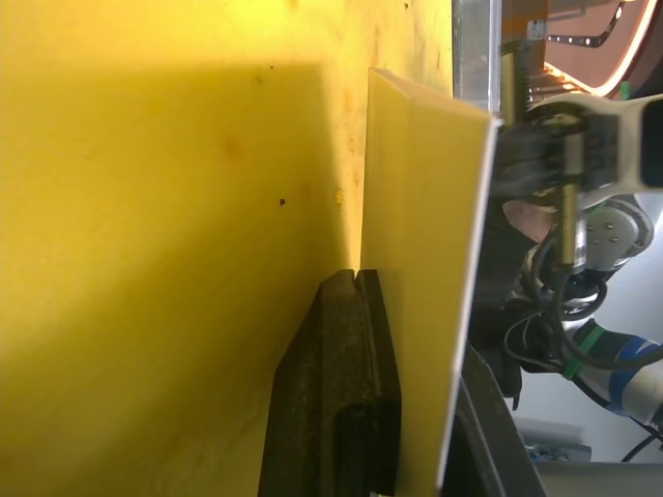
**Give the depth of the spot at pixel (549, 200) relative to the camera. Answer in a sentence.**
It's 20.5 centimetres away.

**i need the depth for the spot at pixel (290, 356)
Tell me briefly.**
Roughly 7.0 centimetres.

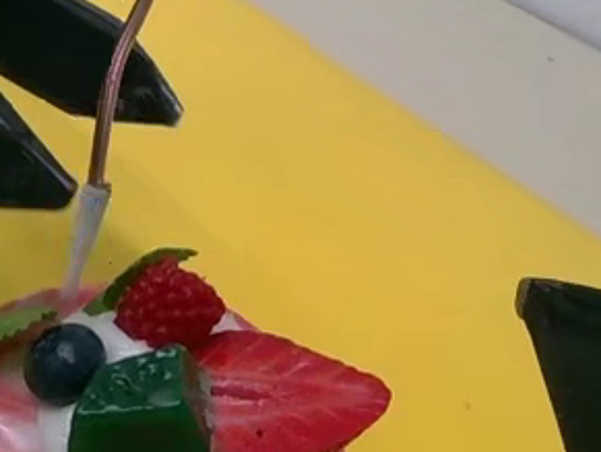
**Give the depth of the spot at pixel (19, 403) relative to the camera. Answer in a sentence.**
It's 13.5 centimetres away.

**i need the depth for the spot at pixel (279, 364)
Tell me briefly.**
Roughly 14.8 centimetres.

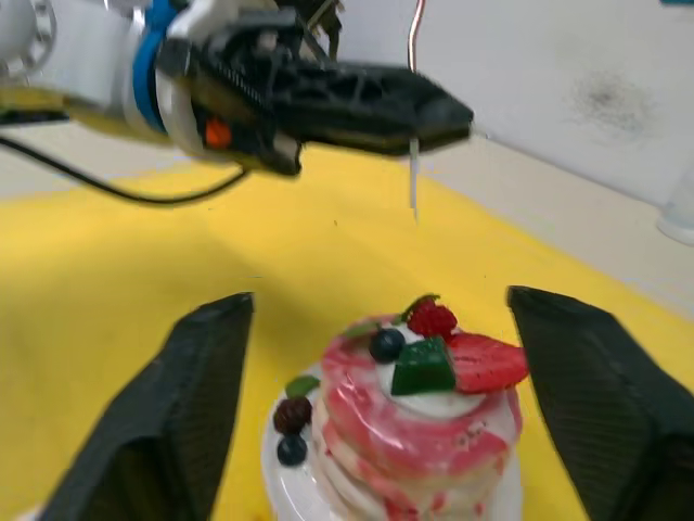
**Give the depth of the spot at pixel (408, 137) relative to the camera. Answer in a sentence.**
It's 14.8 centimetres away.

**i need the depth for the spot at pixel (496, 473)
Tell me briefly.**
Roughly 16.4 centimetres.

